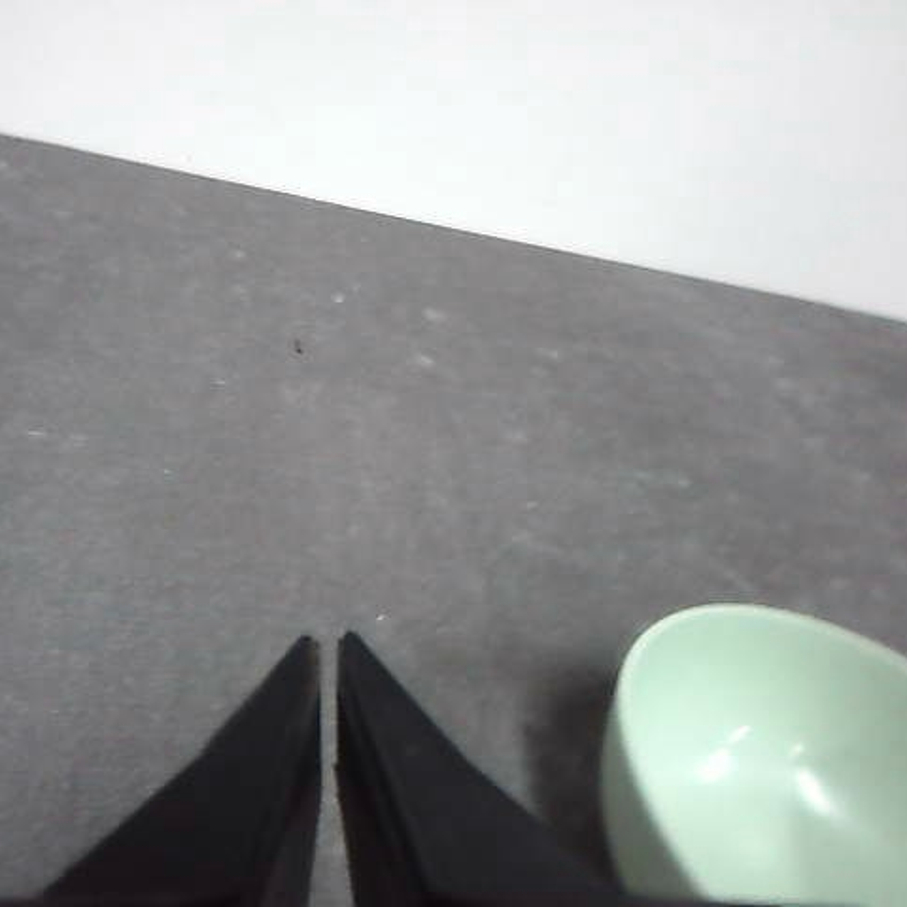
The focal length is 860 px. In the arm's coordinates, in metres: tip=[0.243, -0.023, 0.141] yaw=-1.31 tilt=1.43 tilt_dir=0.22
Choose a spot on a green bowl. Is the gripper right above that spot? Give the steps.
Green bowl: at (762, 756)
Going straight down, the gripper lands: below the picture
Offset right in the picture ≈ 0.170 m
Offset up in the picture ≈ 0.108 m
Picture right, in the arm's axes = (cos(yaw), sin(yaw)) = (cos(-1.31), sin(-1.31)) = (0.258, -0.966)
Picture up, in the arm's axes = (-sin(yaw), cos(yaw)) = (0.966, 0.258)
Move = offset right × picture right + offset up × picture up = 0.170 × (0.258, -0.966) + 0.108 × (0.966, 0.258) = (0.148, -0.136) m
Goal = tip + move = (0.243, -0.023) + (0.148, -0.136) = (0.391, -0.159) m
Distance to move = √(0.148² + (-0.136)²) = 0.201 m
Lined up (within 0.02 m)? 0.201 ≥ 0.02, so no
